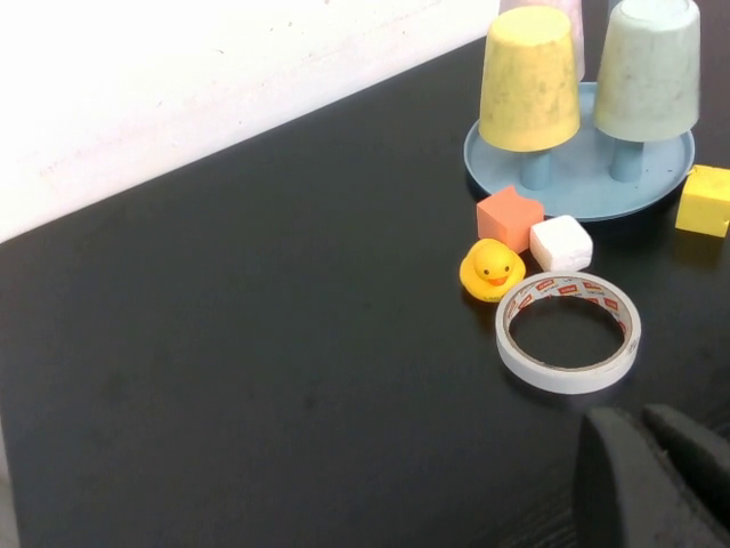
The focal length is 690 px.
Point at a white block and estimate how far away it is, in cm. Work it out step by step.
Pixel: (561, 244)
Opposite edges: (530, 244), (591, 241)
Size in the image = √((591 - 530)² + (244 - 241)²) = 61 px
Physical size ≈ 4.3 cm
Depth = focal length × physical size / size in the image = 690 × 4.3 / 61 = 48.6 cm
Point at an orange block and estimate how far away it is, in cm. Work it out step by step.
Pixel: (505, 214)
Opposite edges: (478, 202), (530, 230)
Size in the image = √((530 - 478)² + (230 - 202)²) = 59 px
Physical size ≈ 4.6 cm
Depth = focal length × physical size / size in the image = 690 × 4.6 / 59 = 53.8 cm
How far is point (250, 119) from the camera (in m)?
0.706
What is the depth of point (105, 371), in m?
0.512
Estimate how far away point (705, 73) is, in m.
0.652
